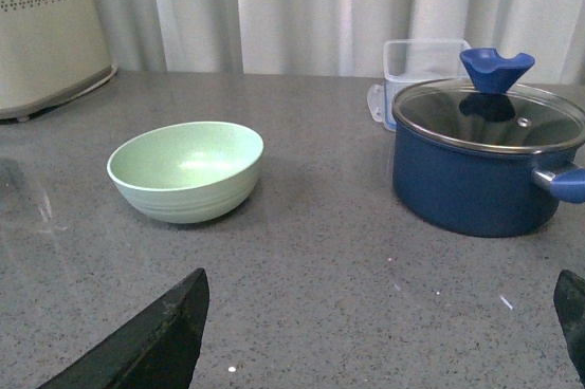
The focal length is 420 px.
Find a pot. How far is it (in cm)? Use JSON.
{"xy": [485, 169], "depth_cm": 33.0}
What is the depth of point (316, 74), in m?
0.802
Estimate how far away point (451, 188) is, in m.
0.354
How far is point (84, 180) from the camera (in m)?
0.455
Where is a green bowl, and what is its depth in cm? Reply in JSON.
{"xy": [186, 172], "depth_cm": 44.1}
